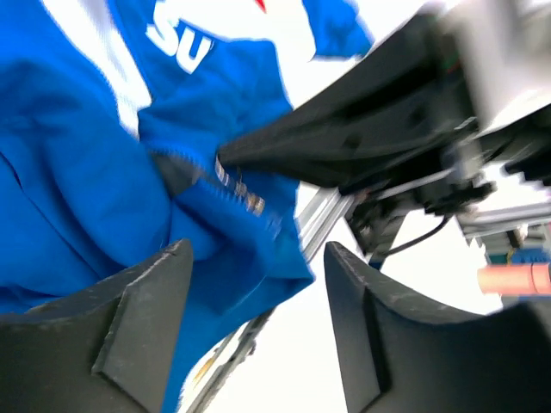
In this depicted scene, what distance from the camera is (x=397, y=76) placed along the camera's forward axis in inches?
6.06

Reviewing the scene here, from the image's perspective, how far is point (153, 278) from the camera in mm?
106

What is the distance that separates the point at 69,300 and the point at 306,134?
136 millimetres

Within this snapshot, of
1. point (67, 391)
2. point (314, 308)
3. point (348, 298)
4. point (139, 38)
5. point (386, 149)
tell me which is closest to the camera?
point (67, 391)

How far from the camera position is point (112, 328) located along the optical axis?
0.079m

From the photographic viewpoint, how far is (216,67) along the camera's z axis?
0.887 ft

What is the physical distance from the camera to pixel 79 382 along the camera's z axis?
0.223 ft

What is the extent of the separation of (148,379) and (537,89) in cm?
17.2

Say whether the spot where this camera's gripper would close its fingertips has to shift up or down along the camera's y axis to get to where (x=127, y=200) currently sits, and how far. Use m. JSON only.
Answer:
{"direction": "up", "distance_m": 0.022}

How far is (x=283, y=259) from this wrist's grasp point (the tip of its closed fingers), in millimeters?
168

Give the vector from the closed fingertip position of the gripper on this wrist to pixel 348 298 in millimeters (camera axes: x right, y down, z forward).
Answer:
(30, 11, -43)

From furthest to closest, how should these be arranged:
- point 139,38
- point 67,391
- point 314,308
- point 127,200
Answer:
point 314,308
point 139,38
point 127,200
point 67,391

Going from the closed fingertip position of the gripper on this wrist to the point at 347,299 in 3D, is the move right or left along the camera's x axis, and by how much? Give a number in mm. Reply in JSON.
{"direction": "right", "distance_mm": 30}

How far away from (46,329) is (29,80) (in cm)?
16.4

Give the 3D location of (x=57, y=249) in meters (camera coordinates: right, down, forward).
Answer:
(-0.112, 0.021, 0.178)

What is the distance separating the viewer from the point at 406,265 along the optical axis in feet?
1.843

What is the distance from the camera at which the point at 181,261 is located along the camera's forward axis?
0.136 meters

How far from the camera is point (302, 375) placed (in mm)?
352

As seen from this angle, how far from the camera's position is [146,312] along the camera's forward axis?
0.328 ft

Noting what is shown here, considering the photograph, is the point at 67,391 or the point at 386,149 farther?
the point at 386,149

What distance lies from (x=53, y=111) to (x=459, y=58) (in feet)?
0.637

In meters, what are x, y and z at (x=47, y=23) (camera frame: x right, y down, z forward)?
(-0.152, -0.128, 0.229)

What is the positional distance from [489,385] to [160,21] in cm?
35.3

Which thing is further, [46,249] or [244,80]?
[244,80]

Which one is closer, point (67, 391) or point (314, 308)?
point (67, 391)

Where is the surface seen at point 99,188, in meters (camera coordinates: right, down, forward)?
(-0.091, -0.012, 0.180)

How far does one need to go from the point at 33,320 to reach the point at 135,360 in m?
0.038
